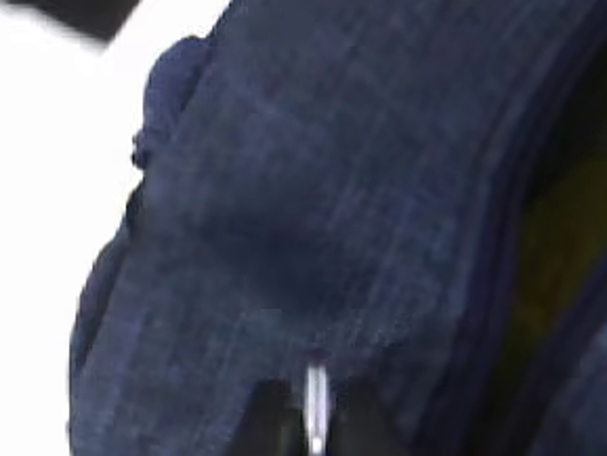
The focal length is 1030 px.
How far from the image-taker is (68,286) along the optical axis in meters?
0.348

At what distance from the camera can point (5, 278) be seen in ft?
1.165

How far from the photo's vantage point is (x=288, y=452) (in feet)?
0.323

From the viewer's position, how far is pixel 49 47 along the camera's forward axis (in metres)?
0.390

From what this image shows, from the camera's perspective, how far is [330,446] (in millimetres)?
101

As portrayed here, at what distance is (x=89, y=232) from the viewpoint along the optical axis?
1.165 ft

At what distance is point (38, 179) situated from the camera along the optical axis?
1.208 ft
